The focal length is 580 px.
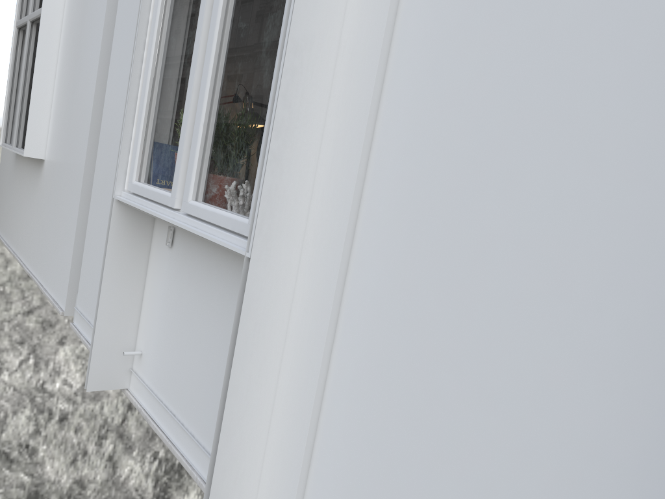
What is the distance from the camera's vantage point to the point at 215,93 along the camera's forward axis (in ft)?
5.73

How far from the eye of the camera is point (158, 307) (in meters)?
2.25

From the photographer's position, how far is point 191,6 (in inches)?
76.3

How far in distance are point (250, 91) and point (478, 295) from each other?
0.87 meters

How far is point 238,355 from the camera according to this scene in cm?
143

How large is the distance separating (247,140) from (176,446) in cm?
113

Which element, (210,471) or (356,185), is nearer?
(356,185)

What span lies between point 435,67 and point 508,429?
2.39 feet

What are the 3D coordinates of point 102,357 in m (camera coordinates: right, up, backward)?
(-0.93, -0.44, -2.33)

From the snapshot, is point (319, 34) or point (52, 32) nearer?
point (319, 34)

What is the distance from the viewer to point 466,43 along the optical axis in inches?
45.2

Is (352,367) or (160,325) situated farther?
(160,325)

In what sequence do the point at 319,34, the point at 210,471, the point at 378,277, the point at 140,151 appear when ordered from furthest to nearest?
the point at 140,151
the point at 210,471
the point at 319,34
the point at 378,277

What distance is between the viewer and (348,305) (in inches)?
53.9

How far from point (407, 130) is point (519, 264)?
407 mm

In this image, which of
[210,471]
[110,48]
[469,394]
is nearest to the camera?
[469,394]

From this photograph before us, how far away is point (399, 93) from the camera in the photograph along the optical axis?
1.29 m

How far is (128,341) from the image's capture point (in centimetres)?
238

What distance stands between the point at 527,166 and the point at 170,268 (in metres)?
1.53

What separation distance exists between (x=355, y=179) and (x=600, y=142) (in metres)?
0.56

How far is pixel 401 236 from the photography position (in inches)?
49.2

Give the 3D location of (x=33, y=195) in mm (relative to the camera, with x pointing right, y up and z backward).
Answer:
(-2164, 373, -4168)

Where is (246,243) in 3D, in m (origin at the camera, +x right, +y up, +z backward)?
(-0.22, 0.01, -1.47)
